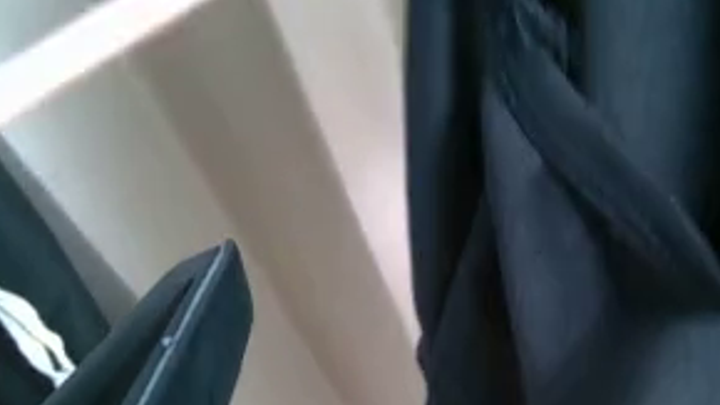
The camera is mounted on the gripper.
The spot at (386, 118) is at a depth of 72.5 centimeters.
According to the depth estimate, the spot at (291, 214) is 74.5 centimeters from the camera.
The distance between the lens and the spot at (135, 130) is 65.0 centimeters.
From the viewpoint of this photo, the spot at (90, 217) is 66.5 centimeters away.
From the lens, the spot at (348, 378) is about 88.7 centimeters away.
